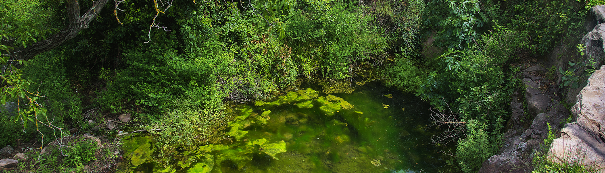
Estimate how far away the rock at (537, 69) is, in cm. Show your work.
Edges: (524, 69), (547, 71)
True span ≈ 30.4 cm
Span in the image = √((547 - 524)² + (71 - 69)²) = 23 px
Focal length ≈ 310 px
Depth = focal length · true span / span in the image = 310 · 30.4 / 23 = 409.7 cm
